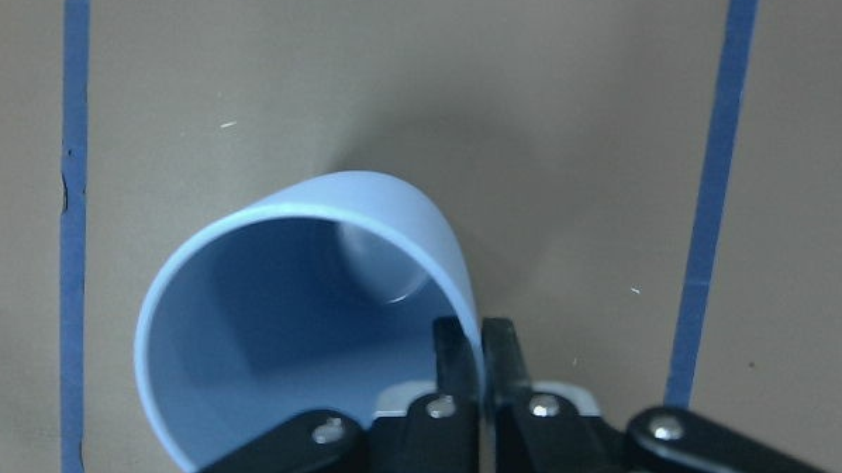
Question: What direction, left or right, puts the gripper in line with the cup?
Answer: Left

Question: how far forward must the claw go to be level with the cup
Answer: 5.9 centimetres

